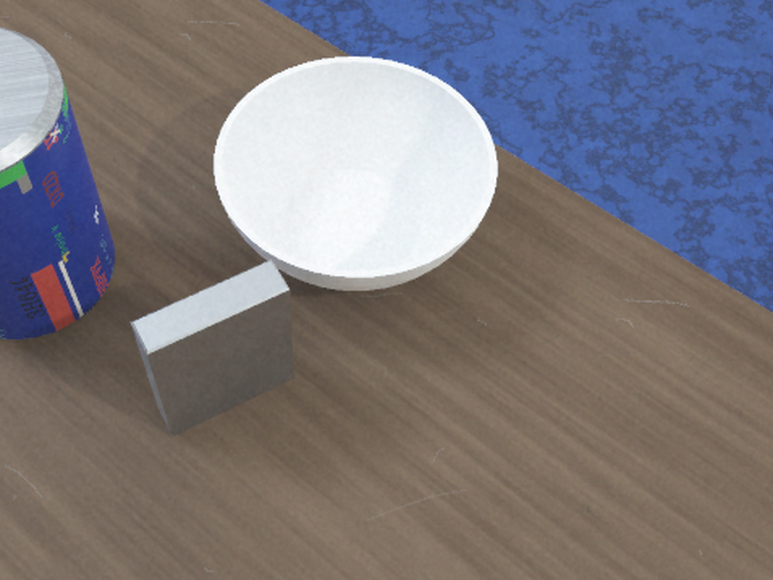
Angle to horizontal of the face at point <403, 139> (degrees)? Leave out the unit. 55
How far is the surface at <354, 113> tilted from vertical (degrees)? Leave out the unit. 31
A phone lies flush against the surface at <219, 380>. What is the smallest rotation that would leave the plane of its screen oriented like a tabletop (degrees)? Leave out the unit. 90
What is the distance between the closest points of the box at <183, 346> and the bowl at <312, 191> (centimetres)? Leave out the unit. 1.4
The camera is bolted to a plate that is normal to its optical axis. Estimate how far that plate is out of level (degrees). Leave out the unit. 32
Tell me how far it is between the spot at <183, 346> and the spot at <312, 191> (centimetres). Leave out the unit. 13.6
